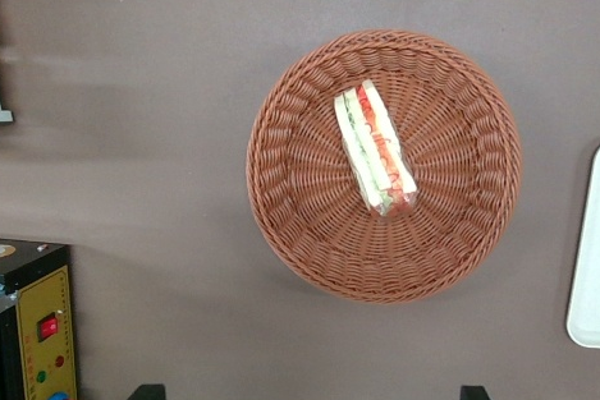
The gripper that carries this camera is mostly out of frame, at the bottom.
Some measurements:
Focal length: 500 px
[request] To line the hand up with the sandwich, how far left or right, and how far up or down, in inches? Reply in plain English.
[reply] About 1 inch to the right and 3 inches up.
[request] What is the depth gap between the gripper fingertips and the sandwich, along the approach direction only, in inches? Reply in plain English.
[reply] Roughly 13 inches ahead of the tips.
[request] Right or left: which way to slide the gripper toward the basket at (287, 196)? Reply in plain English.
[reply] Going by the photo, left.
[request] Moving forward 30 inches along where it's aimed, does the hand stay short of the basket?
[reply] Nope
